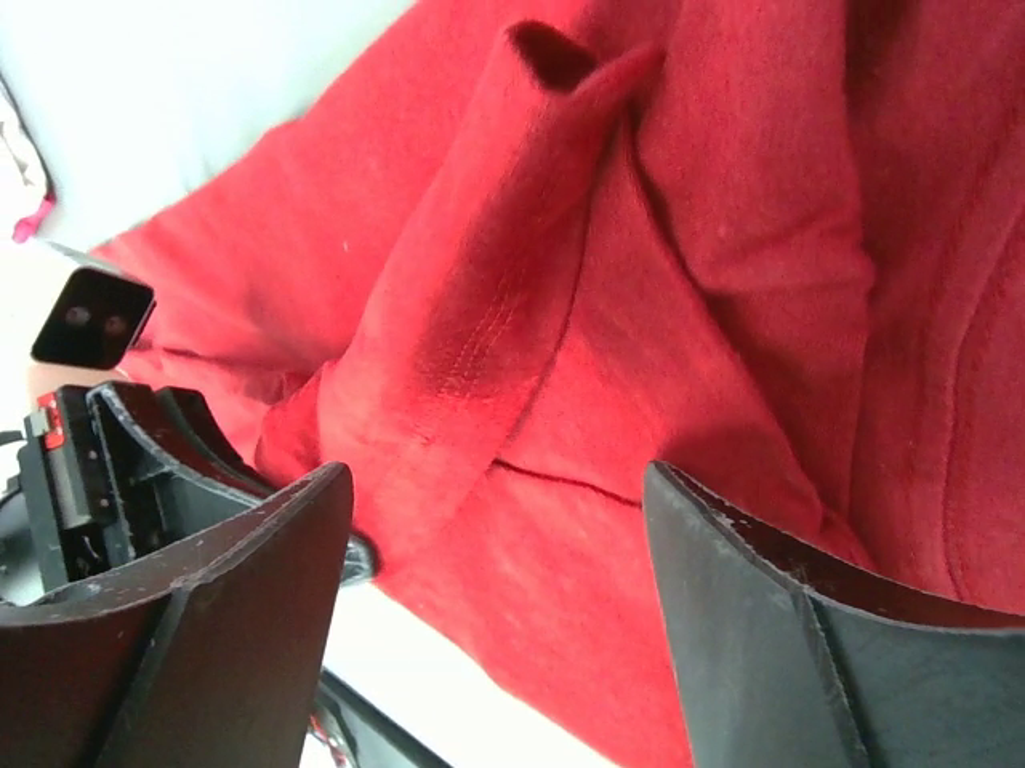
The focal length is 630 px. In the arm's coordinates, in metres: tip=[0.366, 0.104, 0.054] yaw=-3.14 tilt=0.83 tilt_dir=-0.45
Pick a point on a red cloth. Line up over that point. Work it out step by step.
Red cloth: pixel (710, 236)
Going straight down, the gripper lands at: (574, 425)
Offset right in the image ~ 0.031 m
Offset up in the image ~ 0.059 m
Image right, in the arm's axes = (cos(yaw), sin(yaw)) = (cos(-3.14), sin(-3.14)) = (-1.000, -0.002)
Image up, in the arm's axes = (-sin(yaw), cos(yaw)) = (0.002, -1.000)
Move = offset right * image right + offset up * image up = 0.031 * (-1.000, -0.002) + 0.059 * (0.002, -1.000) = (-0.031, -0.059) m
Goal = tip + move = (0.366, 0.104) + (-0.031, -0.059) = (0.335, 0.045) m
Distance to move = sqrt((-0.031)**2 + (-0.059)**2) = 0.067 m
Lined up before the move (within 0.02 m)? 0.067 >= 0.02, so no
